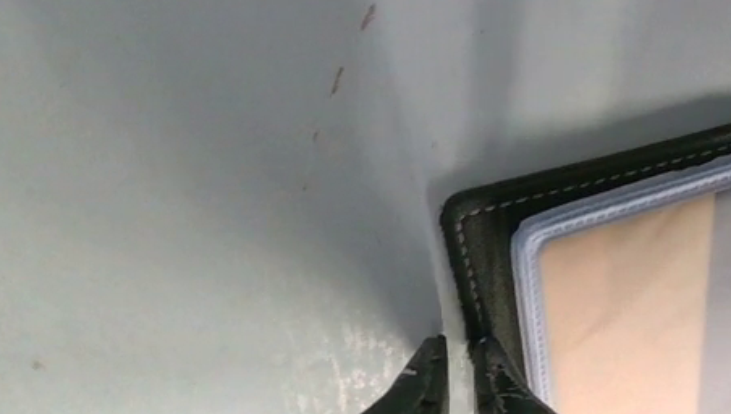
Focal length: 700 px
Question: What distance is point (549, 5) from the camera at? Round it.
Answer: 4 in

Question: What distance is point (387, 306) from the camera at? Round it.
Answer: 6 in

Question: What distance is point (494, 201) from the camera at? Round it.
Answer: 5 in

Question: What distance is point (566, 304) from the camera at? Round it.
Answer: 5 in

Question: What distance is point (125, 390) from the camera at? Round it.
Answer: 6 in

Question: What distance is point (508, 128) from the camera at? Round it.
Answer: 5 in

